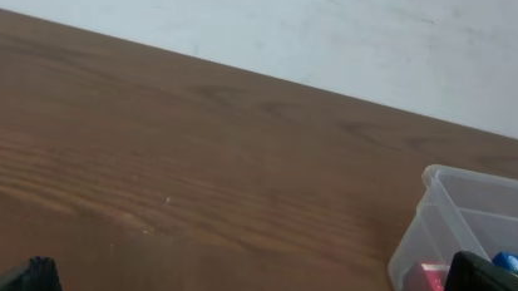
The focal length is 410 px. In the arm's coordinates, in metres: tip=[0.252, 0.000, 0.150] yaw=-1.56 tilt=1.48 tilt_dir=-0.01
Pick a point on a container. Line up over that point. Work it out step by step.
Container: at (487, 213)
Where the gripper would land: below the picture
Error right in the picture ≈ 0.228 m
Error up in the picture ≈ 0.181 m
Picture right, in the arm's axes = (cos(yaw), sin(yaw)) = (cos(-1.56), sin(-1.56)) = (0.011, -1.000)
Picture up, in the arm's axes = (-sin(yaw), cos(yaw)) = (1.000, 0.011)
Move = error right × picture right + error up × picture up = 0.228 × (0.011, -1.000) + 0.181 × (1.000, 0.011) = (0.184, -0.226) m
New position = tip + move = (0.252, 0.000) + (0.184, -0.226) = (0.436, -0.226) m
Distance to move = √(0.184² + (-0.226)²) = 0.291 m
Lined up already (within 0.02 m)? 0.291 ≥ 0.02, so no
